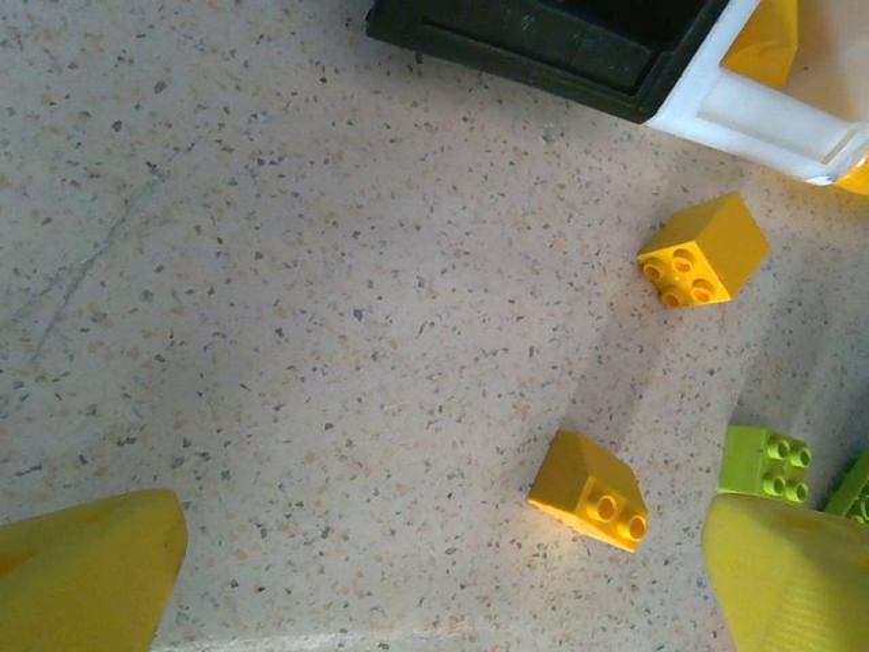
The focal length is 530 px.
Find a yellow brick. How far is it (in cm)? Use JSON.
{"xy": [591, 492], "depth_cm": 18.6}
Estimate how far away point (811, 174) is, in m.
0.254
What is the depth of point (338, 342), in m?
0.184
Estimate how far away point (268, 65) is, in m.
0.183
